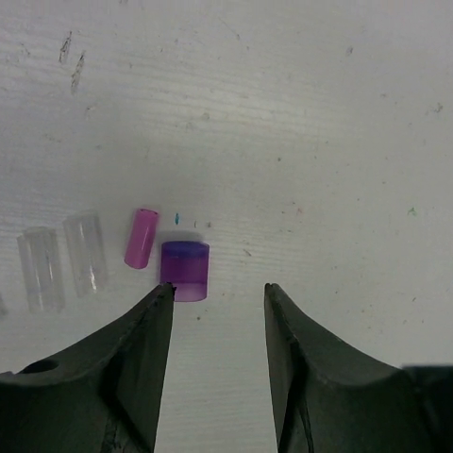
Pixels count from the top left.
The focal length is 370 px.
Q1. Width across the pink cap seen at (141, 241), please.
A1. 1.2 cm

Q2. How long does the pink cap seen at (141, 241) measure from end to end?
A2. 3.1 cm

